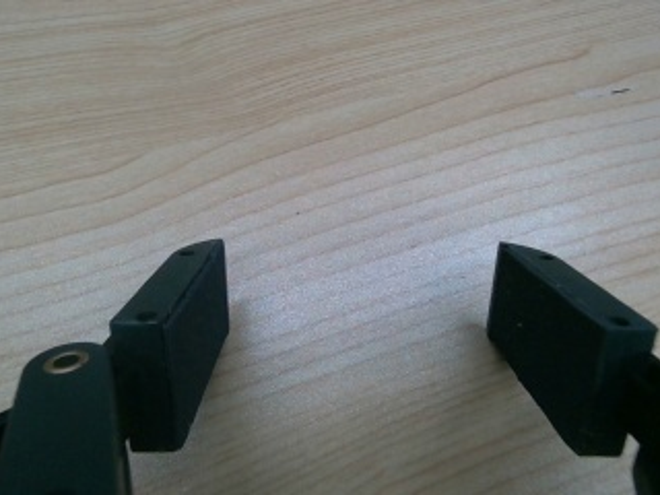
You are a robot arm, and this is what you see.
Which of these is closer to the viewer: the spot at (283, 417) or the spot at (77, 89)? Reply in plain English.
In this photo, of the spot at (283, 417) and the spot at (77, 89), the one closer to the camera is the spot at (283, 417).
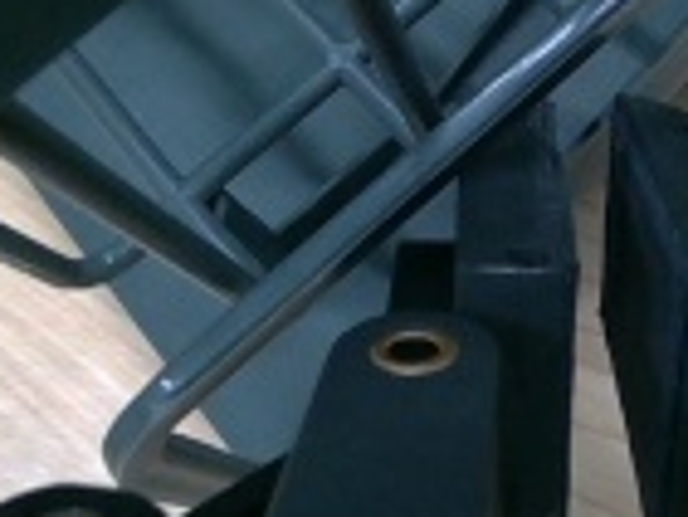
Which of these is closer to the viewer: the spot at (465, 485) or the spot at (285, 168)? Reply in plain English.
In this photo, of the spot at (465, 485) and the spot at (285, 168), the one closer to the camera is the spot at (465, 485).
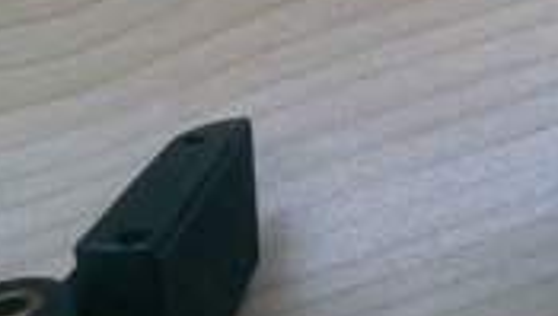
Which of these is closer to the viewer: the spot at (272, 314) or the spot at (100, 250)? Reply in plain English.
In this photo, of the spot at (272, 314) and the spot at (100, 250), the one closer to the camera is the spot at (100, 250).
